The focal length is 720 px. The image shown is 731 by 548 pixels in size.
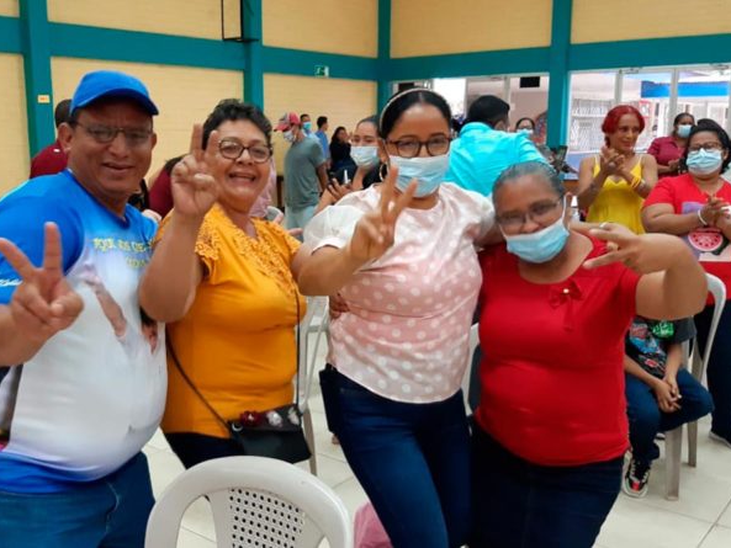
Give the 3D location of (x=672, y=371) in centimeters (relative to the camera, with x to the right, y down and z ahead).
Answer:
(125, 40, 301)

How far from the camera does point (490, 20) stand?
43.9ft

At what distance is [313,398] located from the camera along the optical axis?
4.26 m

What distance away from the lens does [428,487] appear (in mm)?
1731

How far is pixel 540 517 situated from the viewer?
1.97 m

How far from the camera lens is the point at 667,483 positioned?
317cm

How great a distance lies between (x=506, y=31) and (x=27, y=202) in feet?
43.0

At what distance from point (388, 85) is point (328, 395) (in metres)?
14.0

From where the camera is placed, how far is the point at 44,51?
31.2 ft

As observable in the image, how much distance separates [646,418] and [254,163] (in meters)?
1.96

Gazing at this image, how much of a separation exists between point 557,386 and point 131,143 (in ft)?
3.85

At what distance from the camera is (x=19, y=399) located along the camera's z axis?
49.9 inches

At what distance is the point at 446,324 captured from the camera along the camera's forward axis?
1.76 meters

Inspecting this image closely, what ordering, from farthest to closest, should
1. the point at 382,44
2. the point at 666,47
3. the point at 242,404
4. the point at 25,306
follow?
the point at 382,44 → the point at 666,47 → the point at 242,404 → the point at 25,306

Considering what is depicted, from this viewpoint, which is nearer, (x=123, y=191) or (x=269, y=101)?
(x=123, y=191)

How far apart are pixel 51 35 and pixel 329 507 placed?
10.00m

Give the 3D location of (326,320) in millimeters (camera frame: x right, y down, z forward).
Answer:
(-198, 234, 3565)

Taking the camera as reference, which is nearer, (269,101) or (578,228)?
(578,228)

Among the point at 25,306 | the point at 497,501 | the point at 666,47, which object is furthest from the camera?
the point at 666,47

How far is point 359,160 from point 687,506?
2.46m

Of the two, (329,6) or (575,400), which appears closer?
(575,400)

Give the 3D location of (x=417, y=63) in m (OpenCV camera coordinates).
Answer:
(1.03, -4.24, 14.49)

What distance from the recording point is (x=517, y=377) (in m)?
1.87
